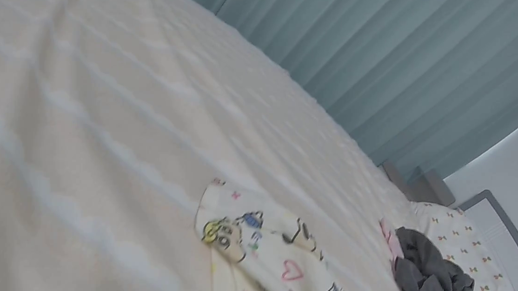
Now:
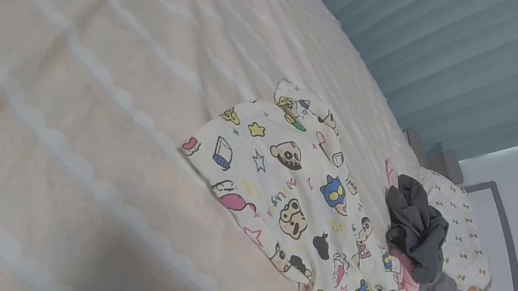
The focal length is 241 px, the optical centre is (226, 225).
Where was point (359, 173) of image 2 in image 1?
[357, 269]
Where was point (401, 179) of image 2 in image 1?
[401, 235]
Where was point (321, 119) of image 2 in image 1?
[288, 238]
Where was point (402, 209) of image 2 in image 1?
[418, 287]
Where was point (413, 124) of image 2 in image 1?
[387, 157]
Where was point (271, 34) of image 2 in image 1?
[187, 108]
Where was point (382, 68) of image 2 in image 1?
[342, 108]
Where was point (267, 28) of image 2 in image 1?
[180, 101]
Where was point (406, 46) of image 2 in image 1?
[361, 78]
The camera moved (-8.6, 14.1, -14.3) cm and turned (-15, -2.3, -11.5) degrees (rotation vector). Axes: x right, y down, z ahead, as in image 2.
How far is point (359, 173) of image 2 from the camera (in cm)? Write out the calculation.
Same point in image 1: (357, 269)
Lens distortion: too large to triangulate
Estimated depth ≈ 49.8 cm
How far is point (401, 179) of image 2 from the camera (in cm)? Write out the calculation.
Same point in image 1: (401, 235)
Lens distortion: too large to triangulate
Estimated depth ≈ 72.4 cm
